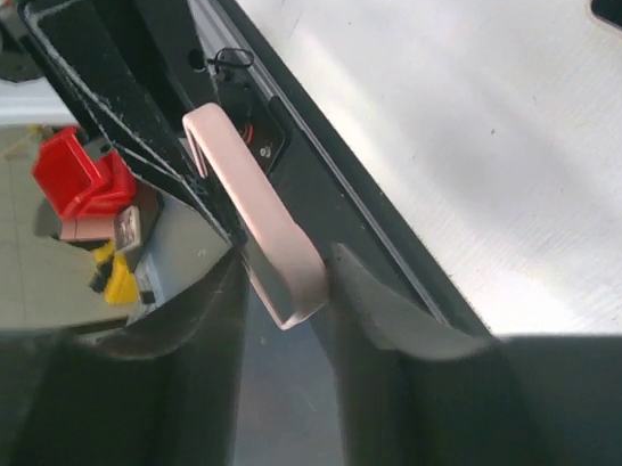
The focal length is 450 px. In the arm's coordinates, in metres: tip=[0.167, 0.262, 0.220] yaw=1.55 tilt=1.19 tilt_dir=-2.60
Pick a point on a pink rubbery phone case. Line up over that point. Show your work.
Pink rubbery phone case: pixel (288, 280)
Going straight down, the gripper lands at: (558, 229)
Offset right in the picture ≈ 0.024 m (measured in the arm's xy plane; from this camera angle, the point appears left of the landing spot)
Offset up in the picture ≈ -0.004 m
Picture right, in the arm's axes = (cos(yaw), sin(yaw)) = (cos(1.55), sin(1.55)) = (0.021, 1.000)
Picture up, in the arm's axes = (-sin(yaw), cos(yaw)) = (-1.000, 0.021)
Move = offset right × picture right + offset up × picture up = 0.024 × (0.021, 1.000) + (-0.004) × (-1.000, 0.021) = (0.005, 0.024) m
Goal = tip + move = (0.167, 0.262) + (0.005, 0.024) = (0.172, 0.286) m
Length of the move = √(0.005² + 0.024²) = 0.025 m
Already lined up (within 0.02 m)? 0.025 ≥ 0.02, so no
